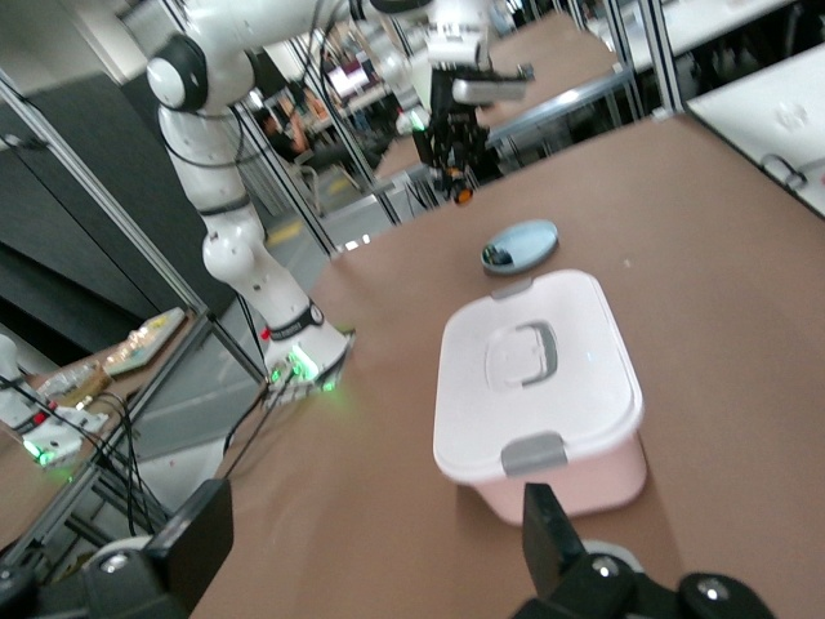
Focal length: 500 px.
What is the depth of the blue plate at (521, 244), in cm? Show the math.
Physical size ≈ 18.6 cm
Edge pixels: (483, 266), (556, 230)
Size in the image = √((556 − 483)² + (266 − 230)²) = 81 px
Distance = focal length × physical size ÷ size in the image = 500 × 18.6 ÷ 81 = 114.8 cm
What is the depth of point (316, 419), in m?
1.017
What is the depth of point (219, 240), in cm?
96.3
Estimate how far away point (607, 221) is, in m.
1.089
